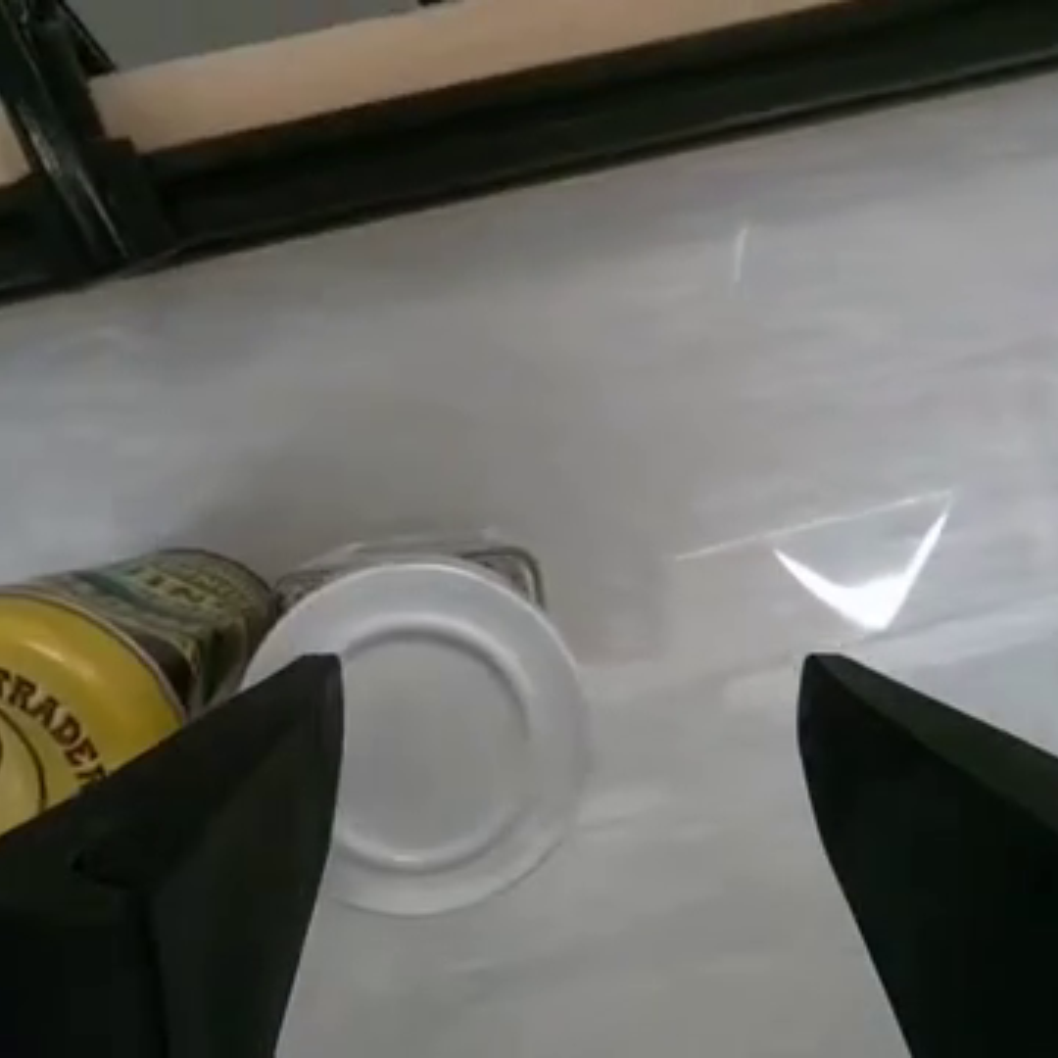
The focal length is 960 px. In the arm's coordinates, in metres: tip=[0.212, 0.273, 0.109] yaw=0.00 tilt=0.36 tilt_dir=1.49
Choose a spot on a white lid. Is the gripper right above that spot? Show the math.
White lid: at (465, 700)
Spot straight below the gripper: (572, 688)
Gap right in the picture ≈ -0.014 m
Gap up in the picture ≈ -0.001 m
Picture right, in the arm's axes = (cos(yaw), sin(yaw)) = (cos(0.00), sin(0.00)) = (1.000, 0.000)
Picture up, in the arm's axes = (-sin(yaw), cos(yaw)) = (0.000, 1.000)
Move = gap right × picture right + gap up × picture up = -0.014 × (1.000, 0.000) + (-0.001) × (0.000, 1.000) = (-0.014, -0.001) m
New position = tip + move = (0.212, 0.273) + (-0.014, -0.001) = (0.198, 0.272) m
Distance to move = √((-0.014)² + (-0.001)²) = 0.014 m
Lined up (within 0.02 m)? 0.014 < 0.02, so yes
